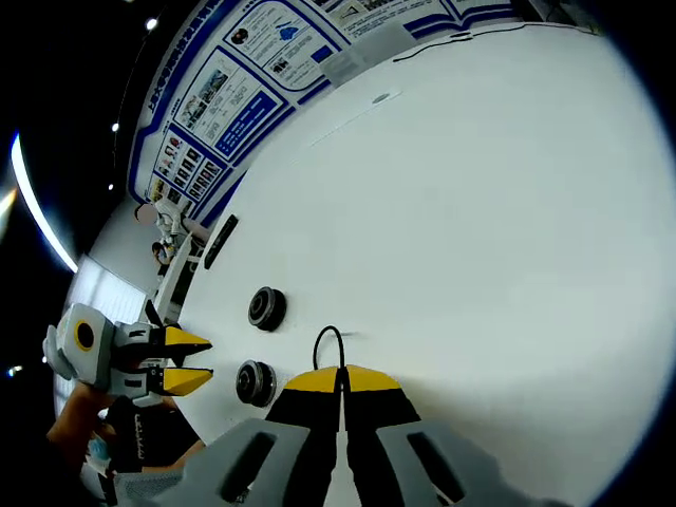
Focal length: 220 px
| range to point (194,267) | 176.4cm |
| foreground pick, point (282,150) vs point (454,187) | point (454,187) |
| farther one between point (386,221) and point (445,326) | point (386,221) |
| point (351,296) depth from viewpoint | 16.4cm |
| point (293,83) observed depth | 157.2cm |
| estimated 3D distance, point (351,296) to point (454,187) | 11.5cm |
